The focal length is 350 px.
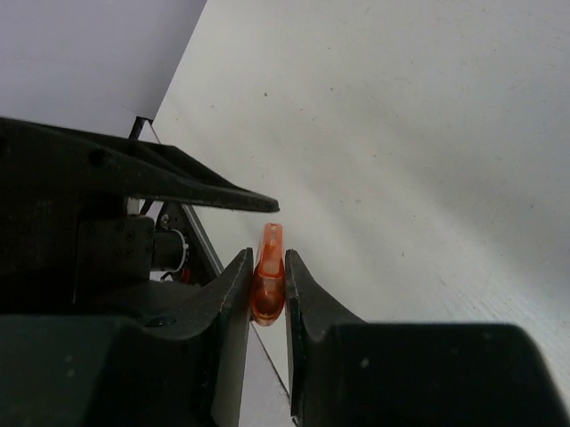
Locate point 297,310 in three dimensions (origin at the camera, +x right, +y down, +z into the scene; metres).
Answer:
(0.003, 0.022, 0.084)

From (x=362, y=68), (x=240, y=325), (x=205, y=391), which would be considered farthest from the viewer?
(x=362, y=68)

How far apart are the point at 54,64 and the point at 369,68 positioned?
51.7 centimetres

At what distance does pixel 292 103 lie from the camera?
40.7 centimetres

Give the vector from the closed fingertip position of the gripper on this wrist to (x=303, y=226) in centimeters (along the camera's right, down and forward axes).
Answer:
(2.6, -0.8, 23.2)

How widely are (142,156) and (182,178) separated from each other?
0.116 feet

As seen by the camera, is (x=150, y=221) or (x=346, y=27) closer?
(x=150, y=221)

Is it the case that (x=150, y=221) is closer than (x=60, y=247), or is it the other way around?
(x=60, y=247)

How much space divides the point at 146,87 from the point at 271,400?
0.584 meters

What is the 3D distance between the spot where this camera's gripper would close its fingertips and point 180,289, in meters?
0.076

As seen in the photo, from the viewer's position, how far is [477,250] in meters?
0.259

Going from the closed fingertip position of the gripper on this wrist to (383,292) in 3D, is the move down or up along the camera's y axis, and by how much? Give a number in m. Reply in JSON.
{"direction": "down", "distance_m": 0.049}

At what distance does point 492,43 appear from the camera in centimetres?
26.2

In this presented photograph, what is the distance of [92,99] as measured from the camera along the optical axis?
0.625 meters

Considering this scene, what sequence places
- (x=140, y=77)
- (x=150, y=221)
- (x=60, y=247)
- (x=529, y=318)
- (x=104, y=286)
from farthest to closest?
(x=140, y=77)
(x=529, y=318)
(x=150, y=221)
(x=104, y=286)
(x=60, y=247)

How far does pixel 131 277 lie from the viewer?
19.8cm

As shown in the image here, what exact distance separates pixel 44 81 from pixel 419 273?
640 millimetres

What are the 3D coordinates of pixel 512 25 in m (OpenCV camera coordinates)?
(0.167, -0.142, 0.254)

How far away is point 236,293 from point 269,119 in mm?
368

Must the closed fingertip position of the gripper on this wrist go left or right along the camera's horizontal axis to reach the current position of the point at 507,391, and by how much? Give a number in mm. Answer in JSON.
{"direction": "right", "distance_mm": 26}

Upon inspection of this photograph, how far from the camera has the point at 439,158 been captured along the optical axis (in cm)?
28.4

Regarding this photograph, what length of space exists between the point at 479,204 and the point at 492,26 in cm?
13.7

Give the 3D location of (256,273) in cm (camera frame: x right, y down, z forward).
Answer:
(-1.1, 2.0, 13.0)

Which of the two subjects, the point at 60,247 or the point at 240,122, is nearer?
the point at 60,247

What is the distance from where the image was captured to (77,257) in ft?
0.537

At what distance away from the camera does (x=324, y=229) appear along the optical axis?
0.360 meters

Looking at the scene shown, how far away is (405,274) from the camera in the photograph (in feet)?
0.972
